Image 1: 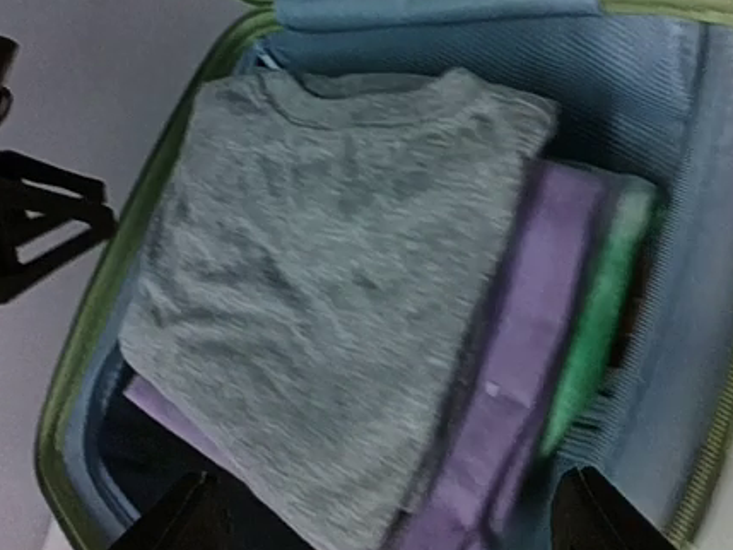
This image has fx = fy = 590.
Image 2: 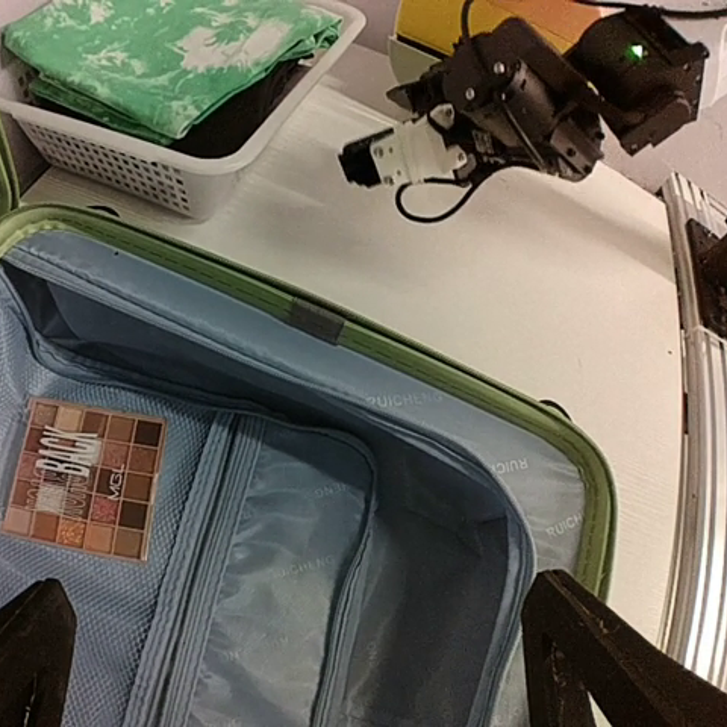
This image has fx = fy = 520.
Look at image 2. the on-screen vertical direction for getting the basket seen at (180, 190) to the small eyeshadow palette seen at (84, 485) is down
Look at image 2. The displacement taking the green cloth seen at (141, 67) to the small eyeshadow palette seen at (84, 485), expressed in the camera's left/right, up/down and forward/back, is 0.01 meters left, 0.33 meters down and 0.06 meters back.
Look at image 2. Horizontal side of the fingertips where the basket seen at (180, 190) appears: left
